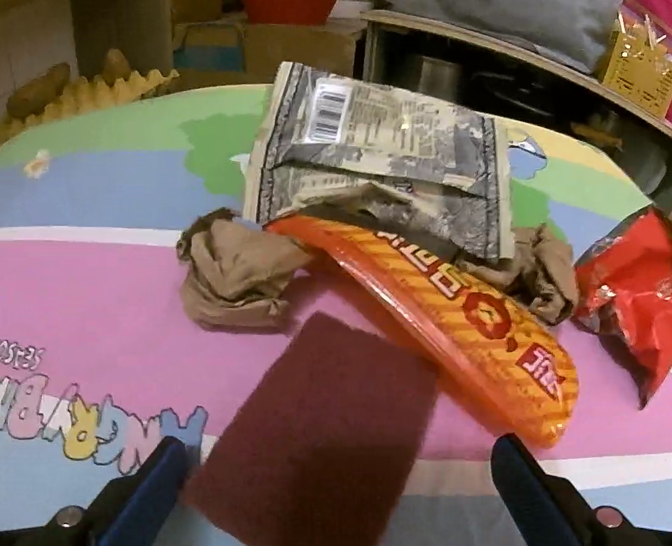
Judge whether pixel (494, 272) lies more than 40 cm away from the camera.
No.
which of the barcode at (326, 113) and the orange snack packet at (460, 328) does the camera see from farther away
barcode
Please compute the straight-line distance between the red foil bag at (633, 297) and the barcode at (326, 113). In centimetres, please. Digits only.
17
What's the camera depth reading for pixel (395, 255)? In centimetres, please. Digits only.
13
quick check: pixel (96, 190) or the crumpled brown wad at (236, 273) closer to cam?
crumpled brown wad at (236, 273)
